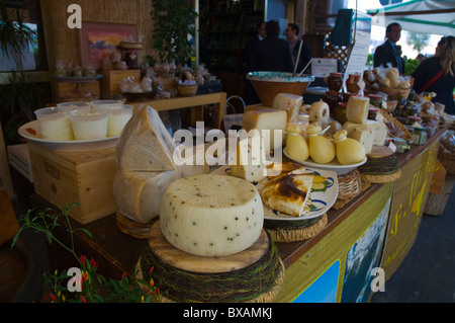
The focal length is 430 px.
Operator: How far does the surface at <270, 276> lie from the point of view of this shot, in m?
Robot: 0.941 meters.
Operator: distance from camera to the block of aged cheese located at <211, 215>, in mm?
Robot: 908 millimeters.
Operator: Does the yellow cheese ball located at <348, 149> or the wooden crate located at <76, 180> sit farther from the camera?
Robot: The yellow cheese ball.
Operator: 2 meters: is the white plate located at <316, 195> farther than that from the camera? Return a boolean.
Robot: False
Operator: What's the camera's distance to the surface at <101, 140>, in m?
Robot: 1.221 meters.
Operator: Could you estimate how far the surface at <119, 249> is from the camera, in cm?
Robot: 109.0 centimeters.
